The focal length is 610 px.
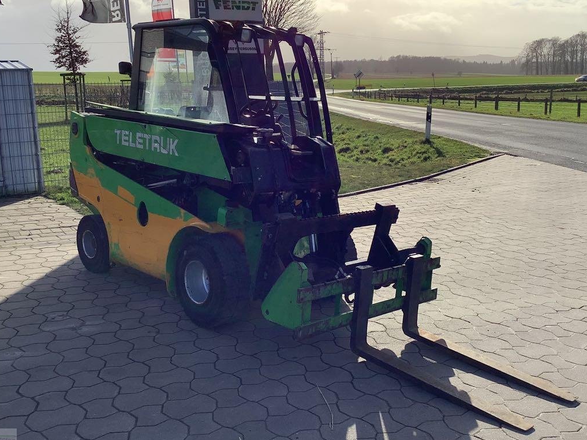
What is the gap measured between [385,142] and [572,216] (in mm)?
9487

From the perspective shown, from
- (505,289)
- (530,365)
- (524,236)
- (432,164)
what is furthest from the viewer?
(432,164)

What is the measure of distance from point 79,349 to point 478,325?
3442mm

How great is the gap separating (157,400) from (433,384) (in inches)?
75.2

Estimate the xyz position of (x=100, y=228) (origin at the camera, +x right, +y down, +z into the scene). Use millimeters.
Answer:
(-2096, 92, 6700)

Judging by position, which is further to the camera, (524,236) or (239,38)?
(524,236)

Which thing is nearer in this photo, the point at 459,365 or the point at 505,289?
the point at 459,365

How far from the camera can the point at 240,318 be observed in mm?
5205

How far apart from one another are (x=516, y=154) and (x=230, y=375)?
13173mm

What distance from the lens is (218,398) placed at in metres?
4.26

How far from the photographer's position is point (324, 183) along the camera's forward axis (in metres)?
5.22

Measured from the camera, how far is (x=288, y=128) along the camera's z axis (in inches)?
216

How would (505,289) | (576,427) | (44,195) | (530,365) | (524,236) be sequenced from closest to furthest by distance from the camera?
(576,427), (530,365), (505,289), (524,236), (44,195)

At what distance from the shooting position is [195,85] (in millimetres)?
5487

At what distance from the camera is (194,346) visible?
510 cm

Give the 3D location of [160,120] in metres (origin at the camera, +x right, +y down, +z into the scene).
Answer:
(-1.21, -0.91, 5.59)

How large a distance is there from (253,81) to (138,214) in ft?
5.76

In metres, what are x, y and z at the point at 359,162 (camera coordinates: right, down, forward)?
(1.77, -1.54, 16.23)

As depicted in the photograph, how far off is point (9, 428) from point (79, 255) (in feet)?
11.8

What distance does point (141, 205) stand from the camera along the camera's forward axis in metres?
5.94

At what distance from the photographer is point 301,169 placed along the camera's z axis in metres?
5.24

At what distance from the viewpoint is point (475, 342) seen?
5.19 m

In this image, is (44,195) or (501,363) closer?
(501,363)
